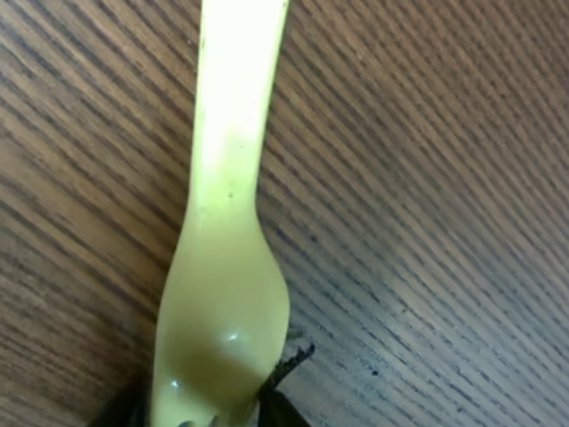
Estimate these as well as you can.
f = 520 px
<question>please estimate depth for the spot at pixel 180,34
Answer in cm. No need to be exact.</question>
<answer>about 8 centimeters</answer>
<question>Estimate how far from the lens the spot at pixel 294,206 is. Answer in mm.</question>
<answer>about 94 millimeters</answer>
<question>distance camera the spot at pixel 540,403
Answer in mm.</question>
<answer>about 131 millimeters</answer>
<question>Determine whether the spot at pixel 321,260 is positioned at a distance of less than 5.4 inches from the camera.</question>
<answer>yes</answer>
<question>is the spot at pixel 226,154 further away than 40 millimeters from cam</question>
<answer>yes</answer>
